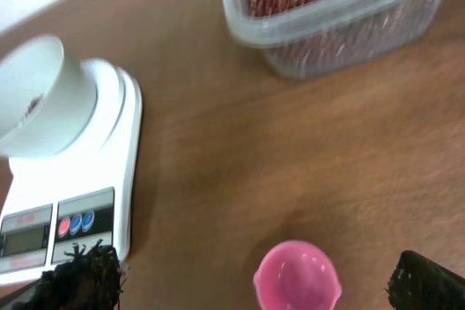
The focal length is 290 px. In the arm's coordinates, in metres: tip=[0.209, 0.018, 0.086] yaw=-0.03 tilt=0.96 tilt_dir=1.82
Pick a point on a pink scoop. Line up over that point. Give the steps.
Pink scoop: pixel (296, 281)
Spot straight below the gripper: (313, 281)
Offset right in the image ≈ -0.011 m
Offset up in the image ≈ 0.001 m
Image right, in the arm's axes = (cos(yaw), sin(yaw)) = (cos(-0.03), sin(-0.03)) = (1.000, -0.030)
Image up, in the arm's axes = (-sin(yaw), cos(yaw)) = (0.030, 1.000)
Move = offset right · image right + offset up · image up = -0.011 · (1.000, -0.030) + 0.001 · (0.030, 1.000) = (-0.011, 0.001) m
New position = tip + move = (0.209, 0.018) + (-0.011, 0.001) = (0.198, 0.019) m
Distance to move = √((-0.011)² + 0.001²) = 0.011 m
Lined up before the move (within 0.02 m)? 0.011 < 0.02, so yes
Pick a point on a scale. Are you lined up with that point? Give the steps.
Scale: pixel (65, 208)
Spot straight below the gripper: (313, 281)
Offset right in the image ≈ -0.216 m
Offset up in the image ≈ 0.063 m
Image right, in the arm's axes = (cos(yaw), sin(yaw)) = (cos(-0.03), sin(-0.03)) = (1.000, -0.030)
Image up, in the arm's axes = (-sin(yaw), cos(yaw)) = (0.030, 1.000)
Move = offset right · image right + offset up · image up = -0.216 · (1.000, -0.030) + 0.063 · (0.030, 1.000) = (-0.214, 0.069) m
New position = tip + move = (0.209, 0.018) + (-0.214, 0.069) = (-0.005, 0.087) m
Distance to move = √((-0.214)² + 0.069²) = 0.225 m
Lined up (within 0.02 m)? 0.225 ≥ 0.02, so no
